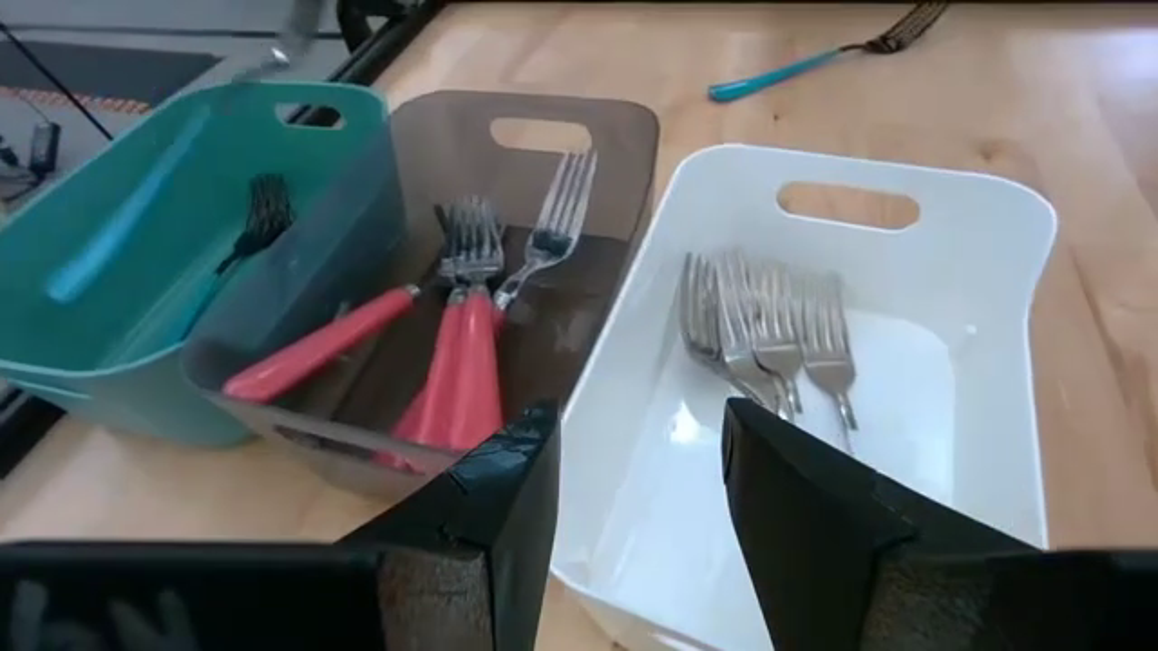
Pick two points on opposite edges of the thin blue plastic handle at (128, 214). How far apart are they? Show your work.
Real size ≈ 12.9 cm
Edge pixels: (54, 300), (204, 128)
Size in pixels = sqrt((204 - 54)^2 + (300 - 128)^2) = 228 px
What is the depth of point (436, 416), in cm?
22.2
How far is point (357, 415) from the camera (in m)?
0.28
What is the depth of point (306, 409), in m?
0.28
